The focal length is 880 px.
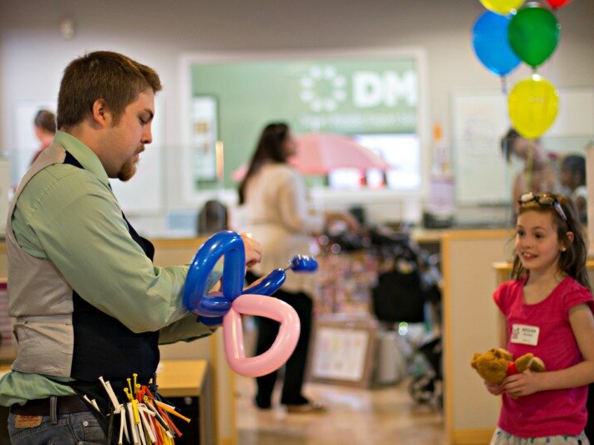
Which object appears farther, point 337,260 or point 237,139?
point 237,139

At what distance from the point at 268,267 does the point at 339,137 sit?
2157 mm

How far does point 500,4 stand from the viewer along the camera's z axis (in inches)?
160

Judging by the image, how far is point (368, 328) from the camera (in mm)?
5730

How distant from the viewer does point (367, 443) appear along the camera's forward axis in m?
4.43

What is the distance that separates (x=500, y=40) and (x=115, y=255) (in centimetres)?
340

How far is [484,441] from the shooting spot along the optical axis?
166 inches

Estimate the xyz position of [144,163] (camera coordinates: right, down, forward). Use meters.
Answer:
(-0.66, -0.26, 3.80)

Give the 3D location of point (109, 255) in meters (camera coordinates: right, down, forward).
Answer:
(-0.34, 0.06, 1.58)

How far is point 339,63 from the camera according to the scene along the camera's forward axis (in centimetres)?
792

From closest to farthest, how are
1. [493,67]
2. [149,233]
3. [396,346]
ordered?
[149,233] < [493,67] < [396,346]

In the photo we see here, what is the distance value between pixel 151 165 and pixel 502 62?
1955mm

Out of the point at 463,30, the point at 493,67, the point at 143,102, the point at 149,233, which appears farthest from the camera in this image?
the point at 463,30

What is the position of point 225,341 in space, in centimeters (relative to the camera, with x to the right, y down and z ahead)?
(-15, 24, 180)

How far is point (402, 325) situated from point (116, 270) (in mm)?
4528

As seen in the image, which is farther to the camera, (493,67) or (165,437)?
(493,67)

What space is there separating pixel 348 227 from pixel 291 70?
7.49 ft

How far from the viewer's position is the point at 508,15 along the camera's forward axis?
180 inches

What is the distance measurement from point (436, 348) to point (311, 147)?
7.19ft

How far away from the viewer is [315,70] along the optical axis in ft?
26.0

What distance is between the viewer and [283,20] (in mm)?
7736

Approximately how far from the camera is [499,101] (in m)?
7.74

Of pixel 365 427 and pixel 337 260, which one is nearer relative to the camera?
pixel 365 427
